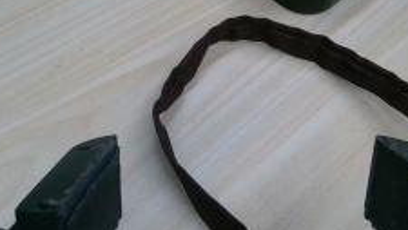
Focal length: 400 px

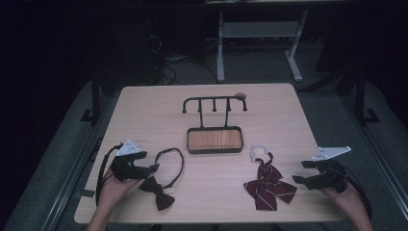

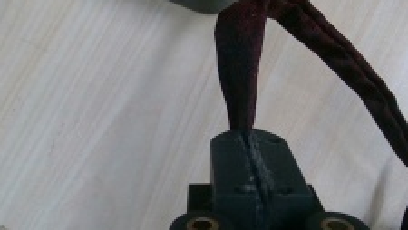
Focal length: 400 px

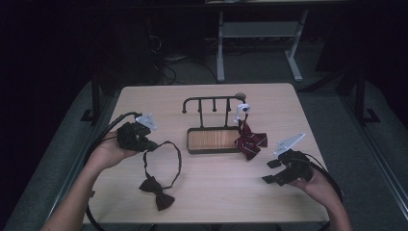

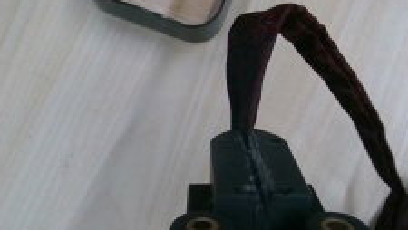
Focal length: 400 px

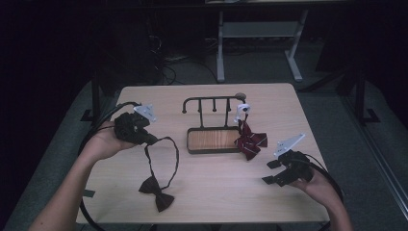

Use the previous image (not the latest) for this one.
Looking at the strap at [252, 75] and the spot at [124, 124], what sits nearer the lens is the strap at [252, 75].
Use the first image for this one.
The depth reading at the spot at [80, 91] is 177 millimeters.
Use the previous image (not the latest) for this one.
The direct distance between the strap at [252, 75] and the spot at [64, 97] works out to 188 millimeters.
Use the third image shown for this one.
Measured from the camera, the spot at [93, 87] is 238 millimeters away.
